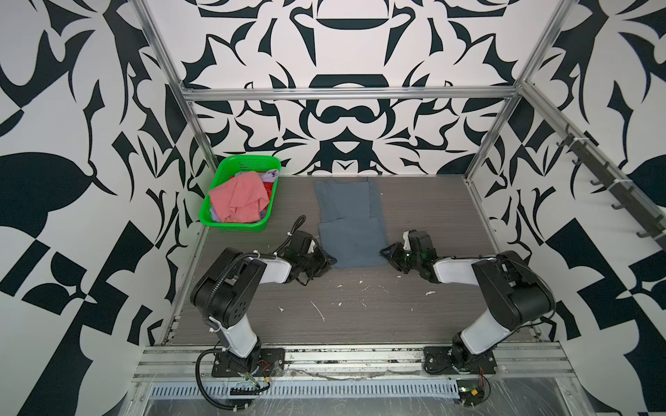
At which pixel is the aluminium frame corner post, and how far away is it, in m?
(567, 7), 0.743 m
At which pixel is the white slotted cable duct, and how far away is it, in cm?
(423, 387), 71.9 cm
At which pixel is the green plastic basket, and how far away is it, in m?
(230, 165), 1.175 m
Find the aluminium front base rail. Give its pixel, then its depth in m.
(156, 362), 0.766 m
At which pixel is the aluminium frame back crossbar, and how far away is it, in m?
(438, 89), 0.977 m
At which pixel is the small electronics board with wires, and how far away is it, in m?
(469, 392), 0.714 m
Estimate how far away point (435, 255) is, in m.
0.777
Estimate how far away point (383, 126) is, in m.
1.081
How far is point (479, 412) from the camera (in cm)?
68.2
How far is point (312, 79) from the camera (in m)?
0.933
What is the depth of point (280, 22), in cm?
79.3
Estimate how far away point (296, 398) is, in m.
0.702
